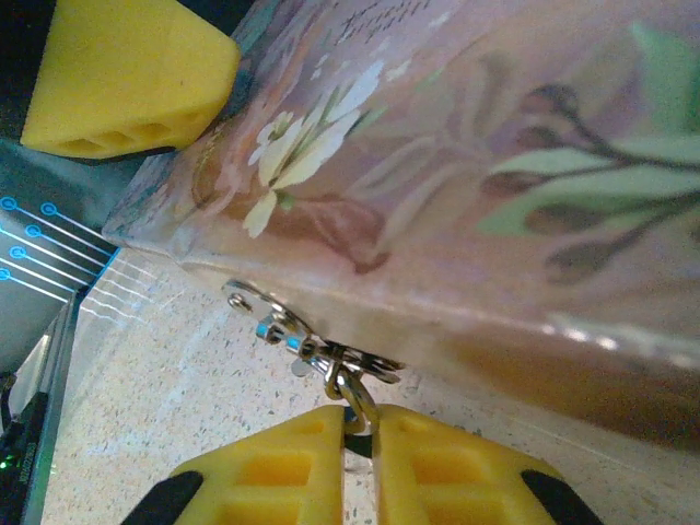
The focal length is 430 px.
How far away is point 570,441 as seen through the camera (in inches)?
3.81

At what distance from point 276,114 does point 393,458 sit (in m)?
0.070

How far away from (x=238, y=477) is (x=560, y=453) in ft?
0.244

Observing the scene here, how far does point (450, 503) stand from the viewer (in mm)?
59

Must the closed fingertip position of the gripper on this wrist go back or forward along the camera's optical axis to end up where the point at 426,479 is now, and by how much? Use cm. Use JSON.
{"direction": "back", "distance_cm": 1.9}

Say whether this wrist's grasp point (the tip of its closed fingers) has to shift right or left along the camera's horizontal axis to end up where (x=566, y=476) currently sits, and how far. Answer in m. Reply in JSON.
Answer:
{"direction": "right", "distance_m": 0.047}

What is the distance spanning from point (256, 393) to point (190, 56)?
140 millimetres

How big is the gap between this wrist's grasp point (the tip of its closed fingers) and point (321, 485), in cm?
3.3

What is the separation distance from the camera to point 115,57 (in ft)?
0.354

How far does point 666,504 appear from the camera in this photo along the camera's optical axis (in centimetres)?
8.2

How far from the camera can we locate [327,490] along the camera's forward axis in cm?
6.0

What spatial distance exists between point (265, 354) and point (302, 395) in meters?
0.040

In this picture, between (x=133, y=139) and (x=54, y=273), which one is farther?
(x=54, y=273)

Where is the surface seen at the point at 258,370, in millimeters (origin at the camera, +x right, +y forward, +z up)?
(-43, 200, -48)

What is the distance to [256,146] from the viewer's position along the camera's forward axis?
0.290ft

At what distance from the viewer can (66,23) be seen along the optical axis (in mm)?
112

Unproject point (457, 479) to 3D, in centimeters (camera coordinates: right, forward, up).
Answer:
(1.8, 7.4, -3.7)

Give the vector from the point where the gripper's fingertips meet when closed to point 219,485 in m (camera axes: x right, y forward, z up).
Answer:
(-0.021, -0.032, 0.003)

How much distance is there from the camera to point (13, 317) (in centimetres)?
59.6

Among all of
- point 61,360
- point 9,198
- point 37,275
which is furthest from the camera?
point 37,275

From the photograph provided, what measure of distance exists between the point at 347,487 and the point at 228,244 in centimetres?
9.6

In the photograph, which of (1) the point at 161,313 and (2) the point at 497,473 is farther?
(1) the point at 161,313

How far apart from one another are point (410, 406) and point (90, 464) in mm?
254

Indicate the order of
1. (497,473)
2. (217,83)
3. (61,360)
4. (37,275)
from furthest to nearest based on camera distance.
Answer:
1. (37,275)
2. (61,360)
3. (217,83)
4. (497,473)

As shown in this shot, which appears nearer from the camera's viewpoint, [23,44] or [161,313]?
[23,44]

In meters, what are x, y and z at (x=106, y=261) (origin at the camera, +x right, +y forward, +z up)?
(-0.359, 0.623, 0.007)

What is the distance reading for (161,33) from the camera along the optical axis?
0.344 ft
